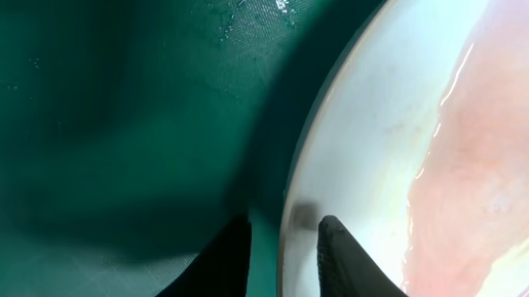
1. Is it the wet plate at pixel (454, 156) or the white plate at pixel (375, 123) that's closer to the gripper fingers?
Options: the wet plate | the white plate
the white plate
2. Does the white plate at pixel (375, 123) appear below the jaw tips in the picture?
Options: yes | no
no
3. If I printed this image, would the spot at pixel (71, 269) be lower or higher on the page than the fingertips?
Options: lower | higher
lower
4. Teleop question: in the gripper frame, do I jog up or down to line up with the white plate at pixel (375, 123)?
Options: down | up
up
